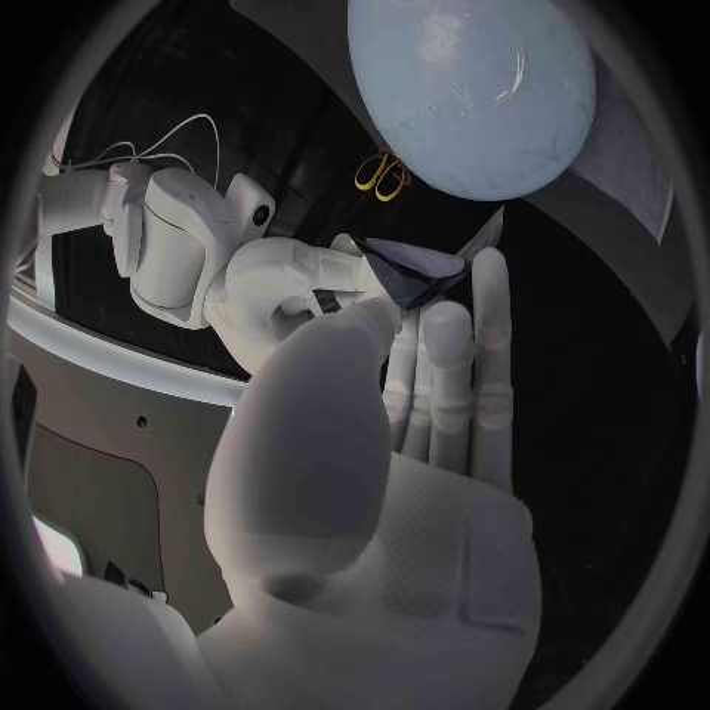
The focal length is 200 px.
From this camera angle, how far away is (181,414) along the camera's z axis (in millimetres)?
1040

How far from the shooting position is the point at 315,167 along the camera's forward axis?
930mm

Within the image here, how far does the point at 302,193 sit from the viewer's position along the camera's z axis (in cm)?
100.1

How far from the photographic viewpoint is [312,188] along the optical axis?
1003 mm

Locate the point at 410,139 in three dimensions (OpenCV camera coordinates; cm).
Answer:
(3.3, -10.6, 9.4)

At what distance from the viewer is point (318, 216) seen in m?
1.122

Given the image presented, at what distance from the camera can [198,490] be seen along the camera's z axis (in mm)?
900

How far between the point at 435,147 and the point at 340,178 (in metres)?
1.182

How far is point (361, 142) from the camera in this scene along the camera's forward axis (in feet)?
2.935

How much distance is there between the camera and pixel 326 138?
0.834 m

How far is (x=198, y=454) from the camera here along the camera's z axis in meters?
1.012

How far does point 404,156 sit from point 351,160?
1.145 meters

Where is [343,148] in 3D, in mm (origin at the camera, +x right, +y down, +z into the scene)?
(-69, -921, 893)

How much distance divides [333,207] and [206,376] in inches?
54.25

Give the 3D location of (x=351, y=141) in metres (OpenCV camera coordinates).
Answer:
(-0.028, -0.952, 0.875)

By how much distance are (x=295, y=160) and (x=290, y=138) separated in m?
0.104

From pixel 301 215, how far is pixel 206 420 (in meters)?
1.286

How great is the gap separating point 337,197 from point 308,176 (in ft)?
0.684
